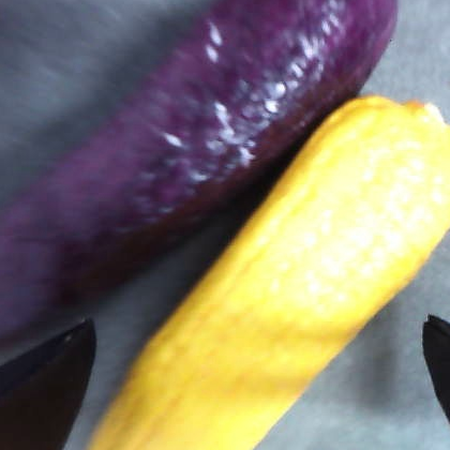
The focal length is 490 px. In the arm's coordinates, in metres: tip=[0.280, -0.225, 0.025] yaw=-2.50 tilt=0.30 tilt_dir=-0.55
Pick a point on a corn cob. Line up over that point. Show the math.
Corn cob: pixel (296, 312)
Spot straight below the gripper: (260, 334)
Gap right in the picture ≈ 0.011 m
Gap up in the picture ≈ 0.011 m
Picture right, in the arm's axes = (cos(yaw), sin(yaw)) = (cos(-2.50), sin(-2.50)) = (-0.801, -0.598)
Picture up, in the arm's axes = (-sin(yaw), cos(yaw)) = (0.598, -0.801)
Move = gap right · picture right + gap up · picture up = 0.011 · (-0.801, -0.598) + 0.011 · (0.598, -0.801) = (-0.002, -0.015) m
Goal = tip + move = (0.280, -0.225) + (-0.002, -0.015) = (0.278, -0.240) m
Distance to move = √((-0.002)² + (-0.015)²) = 0.015 m
Lined up before moving (within 0.02 m)? 0.015 < 0.02, so yes
